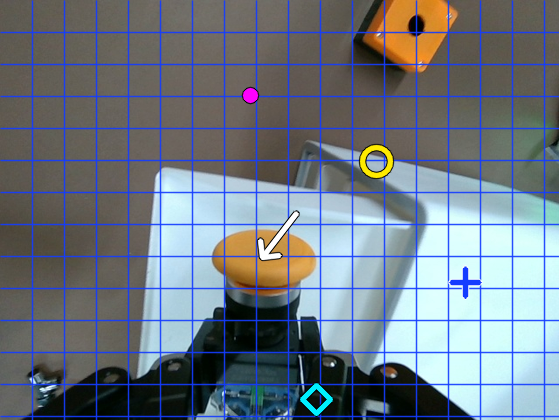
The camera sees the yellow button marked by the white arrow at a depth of 12.4 centimetres.
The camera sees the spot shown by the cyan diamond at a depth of 9.0 centimetres.
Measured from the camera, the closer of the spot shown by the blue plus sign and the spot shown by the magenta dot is the spot shown by the blue plus sign.
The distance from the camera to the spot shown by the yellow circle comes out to 42.1 centimetres.
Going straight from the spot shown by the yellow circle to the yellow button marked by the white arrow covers 33.2 centimetres.
